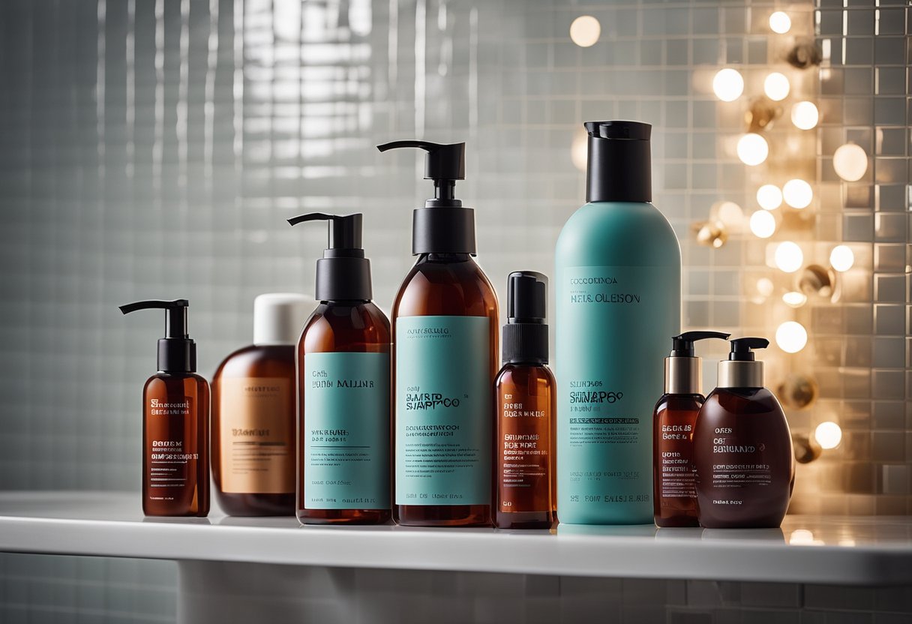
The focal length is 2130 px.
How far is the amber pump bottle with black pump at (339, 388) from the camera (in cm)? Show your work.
Edges: (337, 215), (347, 523)
Actual size ~ 16.9 cm
Size in the image = sqrt((347 - 337)**2 + (523 - 215)**2) = 308 px
Depth = focal length * actual size / size in the image = 2130 * 16.9 / 308 = 116.9 cm
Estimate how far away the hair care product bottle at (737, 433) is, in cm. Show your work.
Edges: (743, 337), (743, 528)
Actual size ~ 10.2 cm
Size in the image = 528 - 337 = 191 px
Depth = focal length * actual size / size in the image = 2130 * 10.2 / 191 = 113.7 cm
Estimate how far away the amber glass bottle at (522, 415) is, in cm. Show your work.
Edges: (525, 270), (525, 529)
Actual size ~ 13.9 cm
Size in the image = 529 - 270 = 259 px
Depth = focal length * actual size / size in the image = 2130 * 13.9 / 259 = 114.3 cm
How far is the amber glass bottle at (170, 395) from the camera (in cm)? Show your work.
Edges: (159, 300), (183, 517)
Actual size ~ 12.5 cm
Size in the image = sqrt((183 - 159)**2 + (517 - 300)**2) = 218 px
Depth = focal length * actual size / size in the image = 2130 * 12.5 / 218 = 122.1 cm
